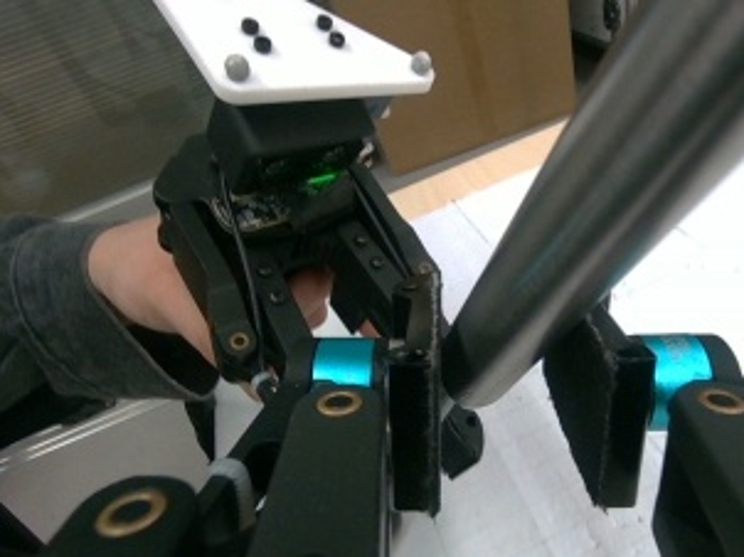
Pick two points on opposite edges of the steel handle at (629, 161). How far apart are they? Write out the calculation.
Real size ≈ 1.7 cm
Endpoints: (580, 110), (682, 216)
Size in the image = √((682 − 580)² + (216 − 110)²) = 147 px
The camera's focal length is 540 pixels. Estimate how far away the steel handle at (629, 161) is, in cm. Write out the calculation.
Distance from the camera = focal length × real size / size in the image = 540 × 1.7 / 147 = 6.2 cm
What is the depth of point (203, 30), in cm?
14.0
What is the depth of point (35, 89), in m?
2.082
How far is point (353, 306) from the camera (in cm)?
20.5
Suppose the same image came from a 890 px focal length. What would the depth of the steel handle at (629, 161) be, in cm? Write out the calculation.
Distance from the camera = focal length × real size / size in the image = 890 × 1.7 / 147 = 10.3 cm
